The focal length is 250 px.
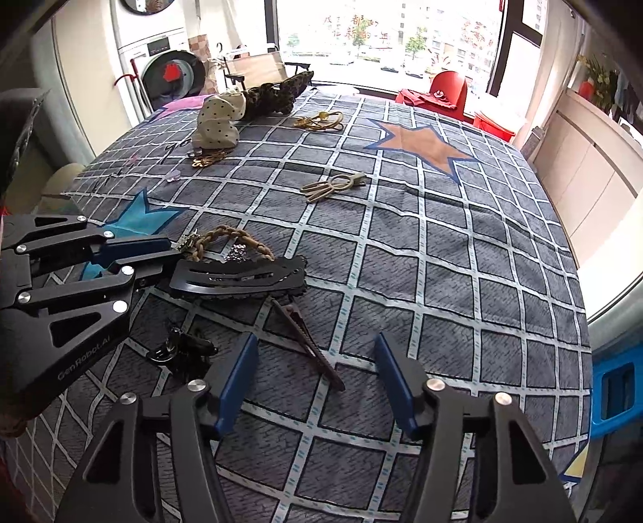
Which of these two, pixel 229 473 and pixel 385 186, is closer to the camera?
pixel 229 473

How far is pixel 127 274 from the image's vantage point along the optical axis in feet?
0.328

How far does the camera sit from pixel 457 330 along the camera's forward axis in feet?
0.415

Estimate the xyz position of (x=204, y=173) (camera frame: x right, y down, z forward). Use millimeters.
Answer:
(-110, -102, 215)

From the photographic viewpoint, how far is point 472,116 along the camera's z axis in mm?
1217

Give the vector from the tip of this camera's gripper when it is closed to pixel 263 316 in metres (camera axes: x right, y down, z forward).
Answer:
(-0.030, -0.014, 0.005)

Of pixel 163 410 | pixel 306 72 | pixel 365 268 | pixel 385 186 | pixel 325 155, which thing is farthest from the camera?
pixel 306 72

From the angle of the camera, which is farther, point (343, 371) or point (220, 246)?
point (220, 246)

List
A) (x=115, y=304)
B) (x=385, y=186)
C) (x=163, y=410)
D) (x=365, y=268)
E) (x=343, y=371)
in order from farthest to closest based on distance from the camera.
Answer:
(x=385, y=186), (x=365, y=268), (x=343, y=371), (x=115, y=304), (x=163, y=410)

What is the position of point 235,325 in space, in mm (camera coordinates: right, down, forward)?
(-44, 28, 132)

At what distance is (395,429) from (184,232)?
0.192 m

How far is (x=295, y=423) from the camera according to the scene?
104 mm

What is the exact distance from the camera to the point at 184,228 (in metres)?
0.173

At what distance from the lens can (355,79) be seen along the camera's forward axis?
4.950ft

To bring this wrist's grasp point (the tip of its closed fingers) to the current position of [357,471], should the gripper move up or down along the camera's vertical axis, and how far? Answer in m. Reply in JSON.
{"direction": "down", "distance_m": 0.057}

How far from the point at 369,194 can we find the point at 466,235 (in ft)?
0.280

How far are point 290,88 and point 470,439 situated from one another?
38.5 centimetres

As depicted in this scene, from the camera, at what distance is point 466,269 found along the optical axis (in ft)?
0.496

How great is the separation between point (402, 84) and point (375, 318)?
83.75 inches

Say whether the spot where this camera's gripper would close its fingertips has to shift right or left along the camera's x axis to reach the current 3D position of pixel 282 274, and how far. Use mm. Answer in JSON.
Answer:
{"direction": "left", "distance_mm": 19}

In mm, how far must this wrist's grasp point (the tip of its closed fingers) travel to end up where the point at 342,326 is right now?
17

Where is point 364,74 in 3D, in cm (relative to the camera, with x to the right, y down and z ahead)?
(40.1, -160.9, 147.0)

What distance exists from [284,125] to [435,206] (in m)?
0.206

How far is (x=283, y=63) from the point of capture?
4.006 ft

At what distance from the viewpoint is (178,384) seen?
112mm

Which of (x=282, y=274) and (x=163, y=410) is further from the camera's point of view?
(x=282, y=274)
